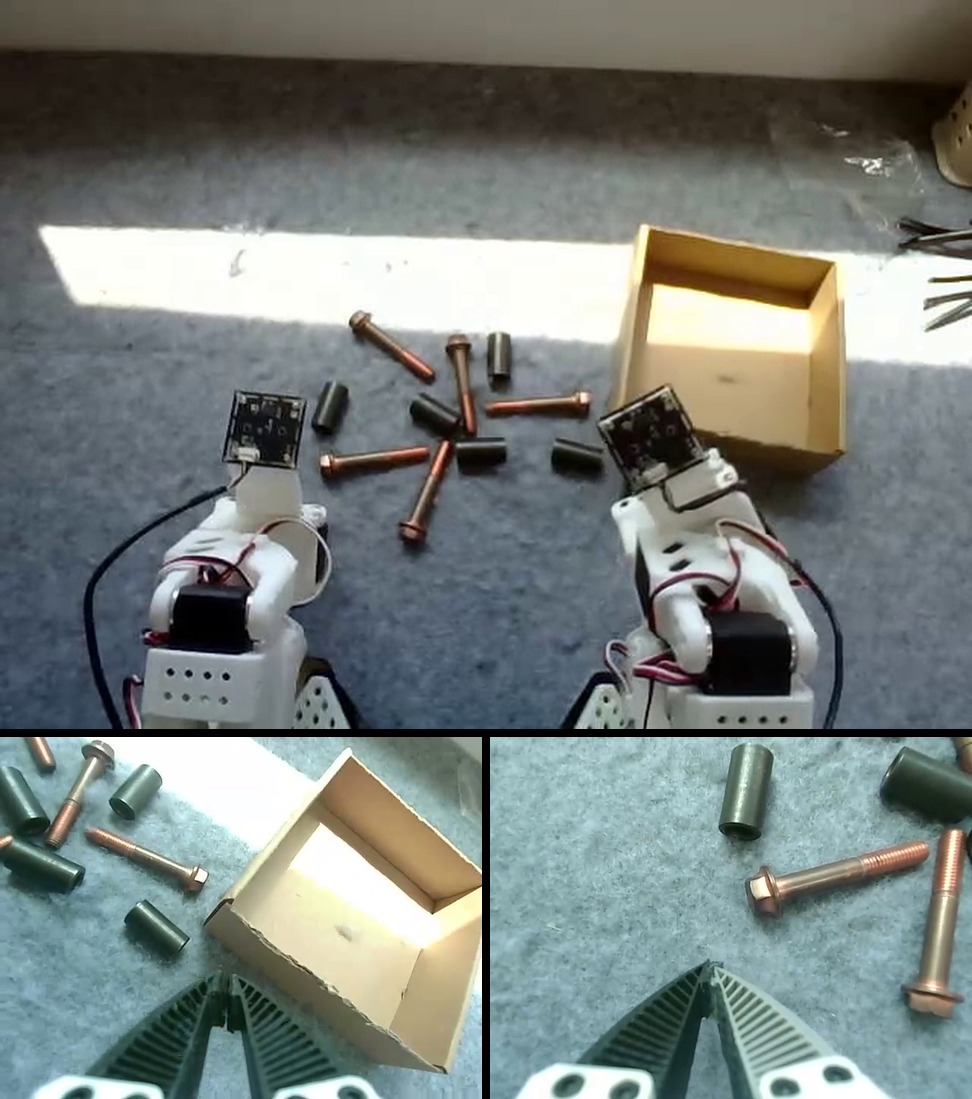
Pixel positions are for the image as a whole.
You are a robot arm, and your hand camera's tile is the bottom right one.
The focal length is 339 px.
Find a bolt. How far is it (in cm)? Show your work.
Position in the image: (833, 875)
Opposite edges: (748, 897), (910, 842)
Size in the image = sqrt((910 - 748)^2 + (897 - 842)^2) = 171 px
True size: about 7.0 cm
Depth = focal length * true size / size in the image = 339 * 7.0 / 171 = 13.9 cm
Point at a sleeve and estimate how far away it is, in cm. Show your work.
Position in the image: (746, 790)
Opposite edges: (725, 787), (767, 795)
Size in the image = sqrt((767 - 725)^2 + (795 - 787)^2) = 43 px
True size: about 1.7 cm
Depth = focal length * true size / size in the image = 339 * 1.7 / 43 = 13.4 cm
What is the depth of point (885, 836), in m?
0.143
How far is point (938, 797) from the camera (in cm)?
13.3
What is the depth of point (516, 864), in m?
0.148
